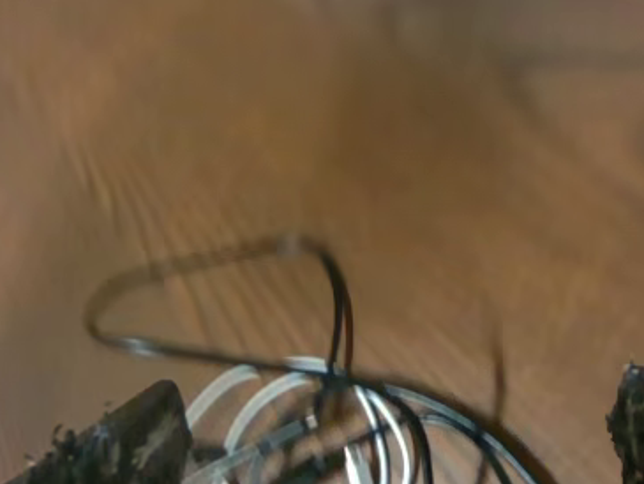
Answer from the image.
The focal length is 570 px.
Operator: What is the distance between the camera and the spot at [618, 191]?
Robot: 25.7 cm
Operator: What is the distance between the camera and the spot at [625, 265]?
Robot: 24.4 cm
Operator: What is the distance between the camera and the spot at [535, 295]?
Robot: 26.2 cm
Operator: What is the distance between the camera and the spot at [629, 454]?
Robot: 7.9 cm
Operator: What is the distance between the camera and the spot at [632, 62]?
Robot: 27.5 cm
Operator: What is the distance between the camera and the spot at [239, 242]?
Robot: 38.1 cm
